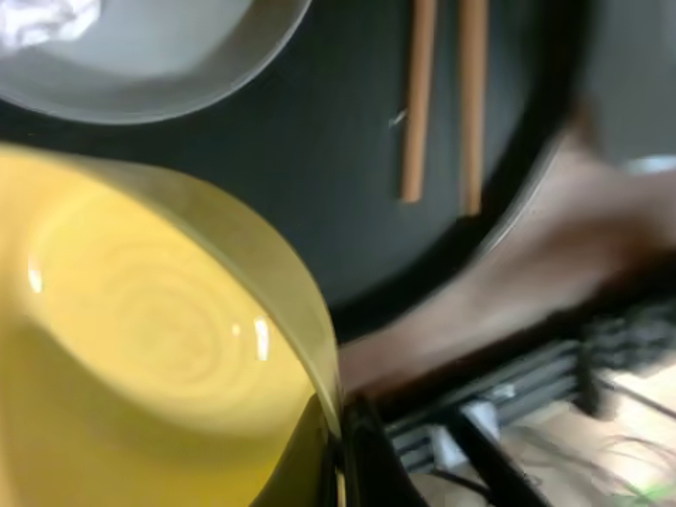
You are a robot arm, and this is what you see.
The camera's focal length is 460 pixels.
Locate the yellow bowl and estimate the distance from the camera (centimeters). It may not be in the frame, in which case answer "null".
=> column 134, row 338, 13.8 cm
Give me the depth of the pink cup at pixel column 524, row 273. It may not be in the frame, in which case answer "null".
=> null
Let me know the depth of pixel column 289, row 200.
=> approx. 25.9 cm
